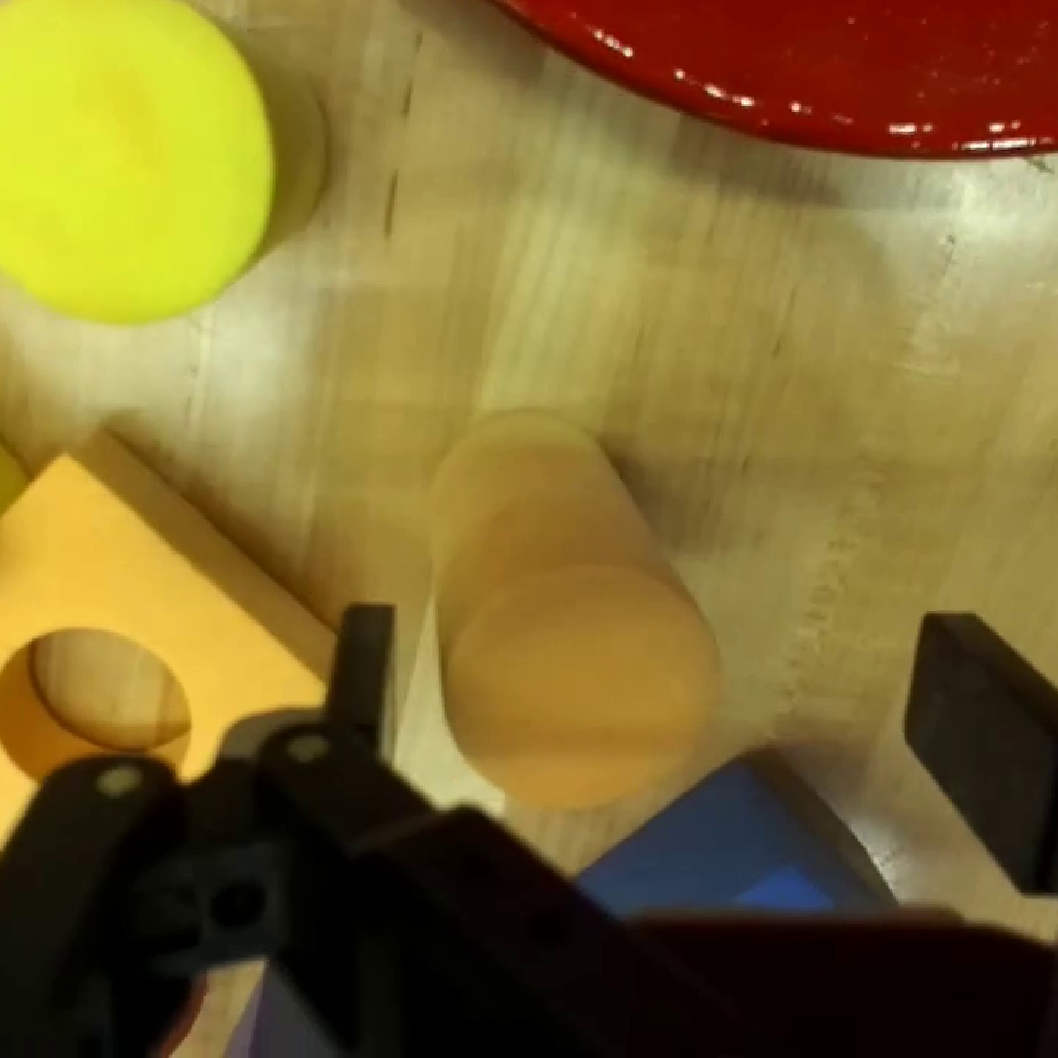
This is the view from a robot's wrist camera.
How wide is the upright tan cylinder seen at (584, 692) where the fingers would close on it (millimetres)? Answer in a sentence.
The true width of the upright tan cylinder seen at (584, 692) is 35 millimetres.
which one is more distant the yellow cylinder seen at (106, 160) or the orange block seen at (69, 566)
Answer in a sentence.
Looking at the yellow cylinder seen at (106, 160) and the orange block seen at (69, 566), the one further back is the orange block.
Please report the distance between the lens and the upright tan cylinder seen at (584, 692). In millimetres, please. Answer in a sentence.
From the viewpoint of this photo, the upright tan cylinder seen at (584, 692) is 145 millimetres away.
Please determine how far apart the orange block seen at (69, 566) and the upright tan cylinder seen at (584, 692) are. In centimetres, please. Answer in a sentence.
From the orange block seen at (69, 566) to the upright tan cylinder seen at (584, 692) it is 10 centimetres.
